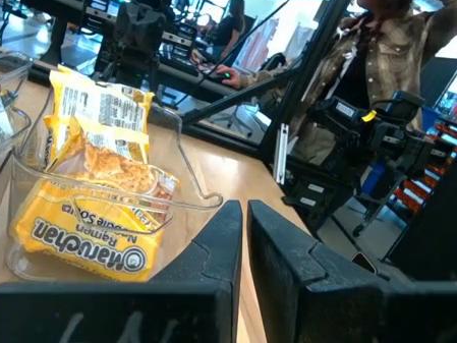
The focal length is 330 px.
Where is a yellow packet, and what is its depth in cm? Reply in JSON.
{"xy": [65, 212], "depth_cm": 26.6}
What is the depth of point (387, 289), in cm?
3.6
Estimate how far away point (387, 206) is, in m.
3.610
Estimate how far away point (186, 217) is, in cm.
44.2
